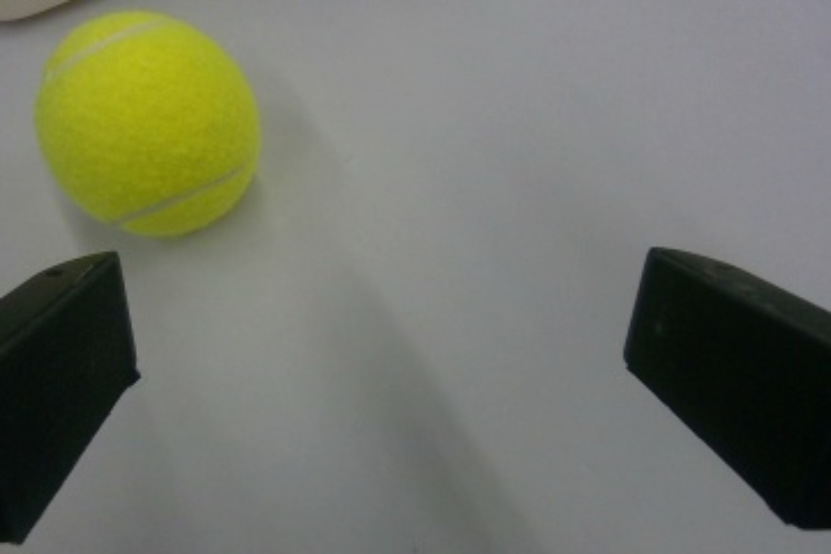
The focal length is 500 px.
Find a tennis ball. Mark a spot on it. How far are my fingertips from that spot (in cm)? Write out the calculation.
Where the fingertips would meet: at (382, 305), depth ≈ 11.2 cm
Tennis ball: at (146, 121), depth ≈ 13.2 cm
Ahead = object depth - fingertip depth = 13.2 - 11.2 = 2.0 cm
Right of the fingertips ≈ -6.1 cm
Down from the fingertips ≈ -4.7 cm
Distance = √(ahead² + right² + down²) = √(2.0² + (-6.1)² + (-4.7)²) = 8.0 cm
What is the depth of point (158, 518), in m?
0.149
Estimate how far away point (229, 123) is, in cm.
14.5
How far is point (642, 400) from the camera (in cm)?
16.5
